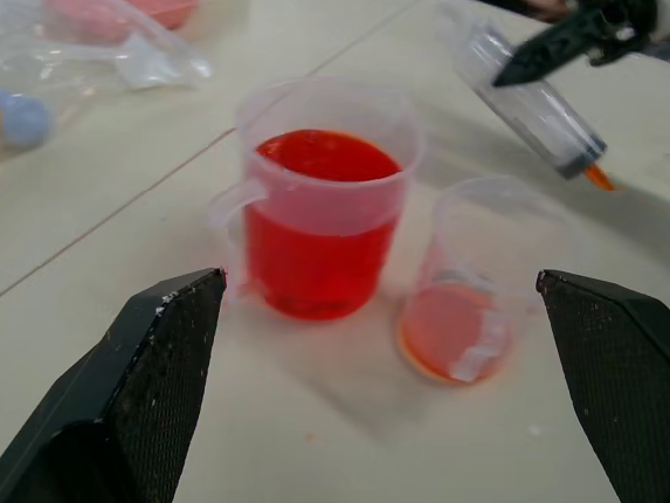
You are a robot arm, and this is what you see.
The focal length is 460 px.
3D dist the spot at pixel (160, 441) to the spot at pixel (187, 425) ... 0.3 inches.
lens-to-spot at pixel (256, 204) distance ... 8.2 inches.
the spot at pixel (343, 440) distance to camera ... 8.7 inches.
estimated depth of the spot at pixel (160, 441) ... 2.7 inches.
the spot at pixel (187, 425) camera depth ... 3.0 inches.
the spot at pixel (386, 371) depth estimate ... 9.8 inches.
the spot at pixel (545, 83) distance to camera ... 11.5 inches.
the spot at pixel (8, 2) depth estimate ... 14.9 inches.
